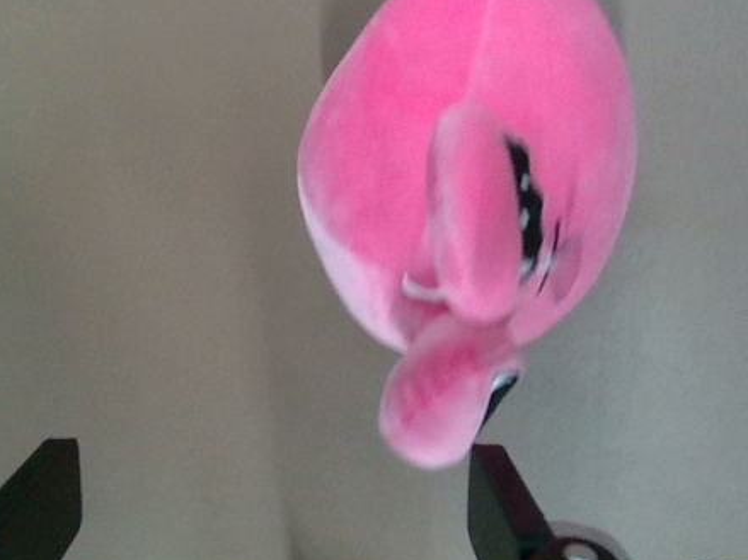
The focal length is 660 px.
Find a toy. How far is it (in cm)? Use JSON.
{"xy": [397, 145], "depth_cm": 23.9}
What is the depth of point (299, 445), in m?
0.484
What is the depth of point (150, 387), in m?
0.517
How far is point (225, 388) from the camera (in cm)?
48.9
